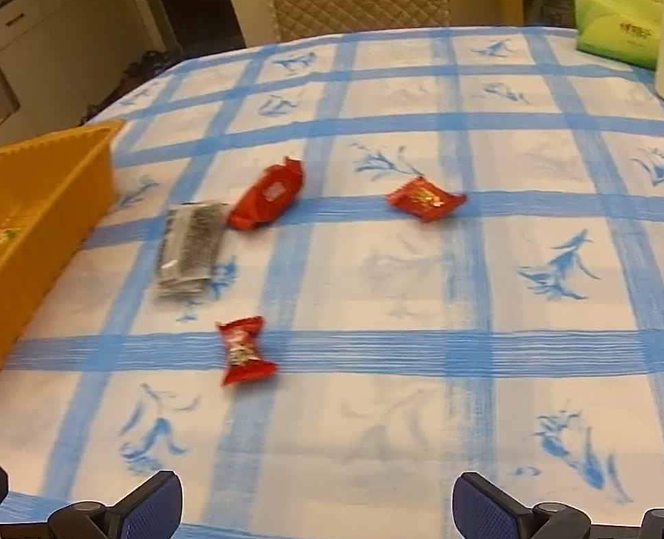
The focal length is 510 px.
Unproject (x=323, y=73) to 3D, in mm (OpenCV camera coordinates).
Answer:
(-8, -220, 545)

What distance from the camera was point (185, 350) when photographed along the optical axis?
0.975 feet

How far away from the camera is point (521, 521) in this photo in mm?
88

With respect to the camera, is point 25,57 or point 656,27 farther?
point 25,57

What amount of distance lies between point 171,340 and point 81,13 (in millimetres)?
2798

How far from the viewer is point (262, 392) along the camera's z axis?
0.873 feet

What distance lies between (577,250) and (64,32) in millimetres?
2758

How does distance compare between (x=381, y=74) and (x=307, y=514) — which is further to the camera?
(x=381, y=74)

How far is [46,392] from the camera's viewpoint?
0.30 metres

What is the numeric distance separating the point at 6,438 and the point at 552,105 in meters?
0.51

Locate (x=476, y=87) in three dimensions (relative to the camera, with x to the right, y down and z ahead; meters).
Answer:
(0.139, -0.181, 0.467)

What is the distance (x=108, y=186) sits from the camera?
428mm

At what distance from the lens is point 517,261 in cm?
29.7

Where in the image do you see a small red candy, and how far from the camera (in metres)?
[425, 197], 0.329 metres

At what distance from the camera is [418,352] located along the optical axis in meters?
0.27

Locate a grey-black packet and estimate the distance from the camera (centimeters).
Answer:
[190, 248], 33.5 centimeters

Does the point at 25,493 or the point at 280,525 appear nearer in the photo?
the point at 280,525

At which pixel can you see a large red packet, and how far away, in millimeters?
[266, 194], 357 millimeters

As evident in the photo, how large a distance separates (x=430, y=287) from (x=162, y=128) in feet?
1.24

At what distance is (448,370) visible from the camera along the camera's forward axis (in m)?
0.25
